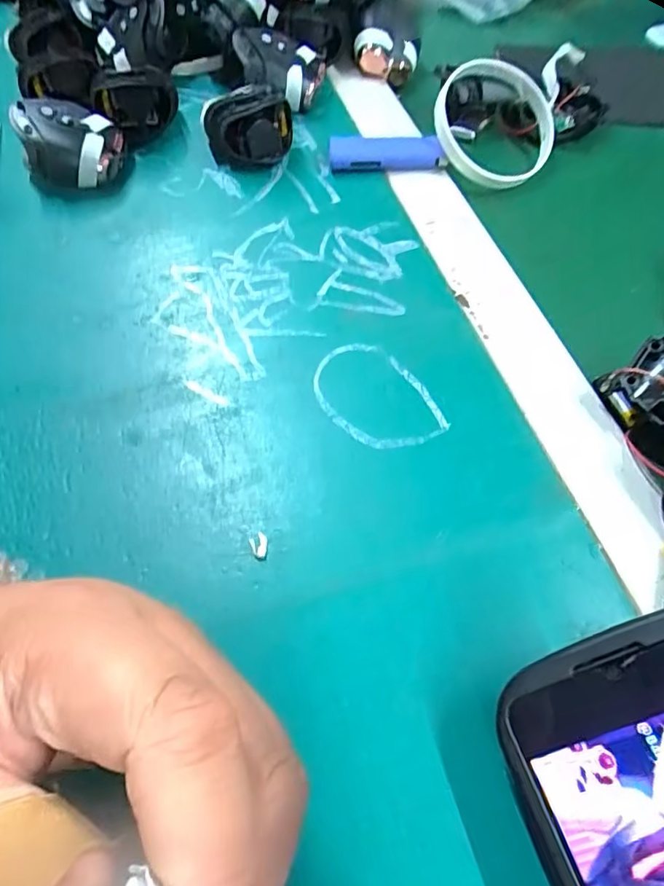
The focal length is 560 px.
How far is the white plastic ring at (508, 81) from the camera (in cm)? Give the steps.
Edge pixels: (492, 58), (492, 190)
Physical span ≈ 8.8 cm
Span in pixels = 190 - 58 = 132 px
Depth = focal length × physical span / span in pixels = 560 × 8.8 / 132 = 37.3 cm
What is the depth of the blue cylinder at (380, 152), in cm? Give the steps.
Edge pixels: (328, 154), (444, 153)
Physical span ≈ 7.5 cm
Span in pixels = √((444 - 328)² + (154 - 153)²) = 116 px
Depth = focal length × physical span / span in pixels = 560 × 7.5 / 116 = 36.2 cm
